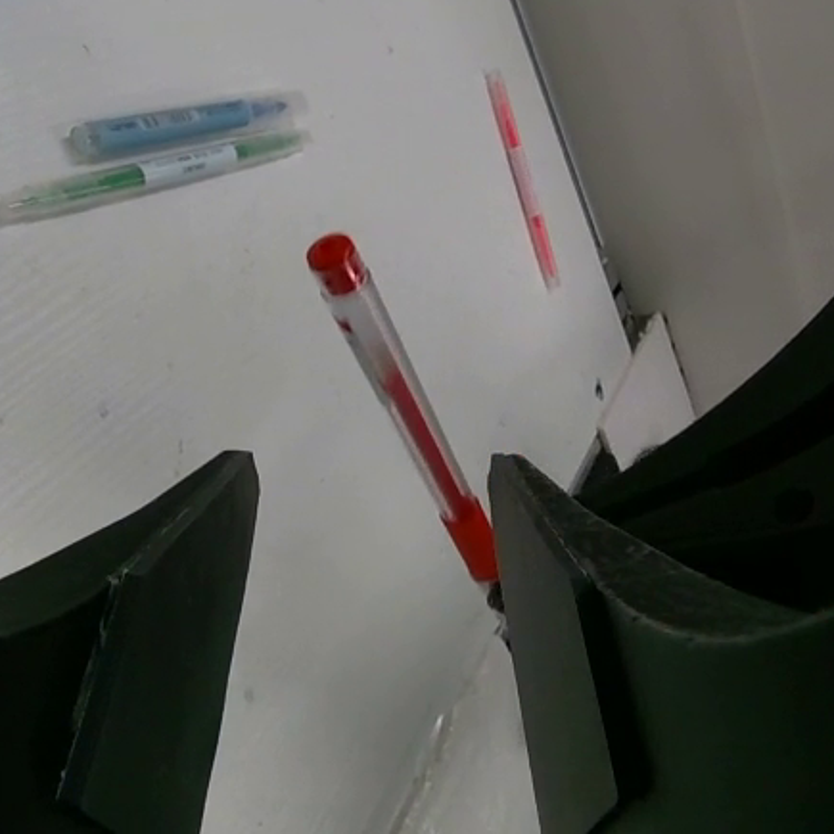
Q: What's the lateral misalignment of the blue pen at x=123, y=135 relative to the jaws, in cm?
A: Something like 9.2 centimetres to the left.
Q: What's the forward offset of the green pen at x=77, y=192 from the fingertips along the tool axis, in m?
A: Close to 0.132 metres.
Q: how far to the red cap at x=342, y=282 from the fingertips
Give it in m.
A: 0.037 metres from the fingertips.
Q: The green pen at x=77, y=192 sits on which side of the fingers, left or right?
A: Left for the green pen at x=77, y=192.
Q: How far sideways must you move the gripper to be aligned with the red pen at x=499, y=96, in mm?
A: Maybe 75 millimetres to the right.
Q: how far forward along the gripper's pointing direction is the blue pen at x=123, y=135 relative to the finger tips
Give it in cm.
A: That'd be 15.4 centimetres.
